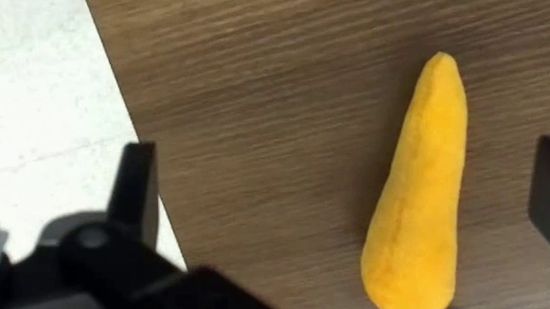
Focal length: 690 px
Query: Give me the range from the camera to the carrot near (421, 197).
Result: About 0.274 m.
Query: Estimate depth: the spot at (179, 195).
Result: About 0.342 m.
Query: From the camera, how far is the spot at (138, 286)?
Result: About 0.097 m.
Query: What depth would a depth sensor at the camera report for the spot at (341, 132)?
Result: About 0.323 m.
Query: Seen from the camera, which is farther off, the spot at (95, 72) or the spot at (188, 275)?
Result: The spot at (95, 72).
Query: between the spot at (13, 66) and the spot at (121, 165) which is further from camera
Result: The spot at (13, 66).
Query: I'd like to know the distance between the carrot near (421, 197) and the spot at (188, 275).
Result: About 0.188 m.
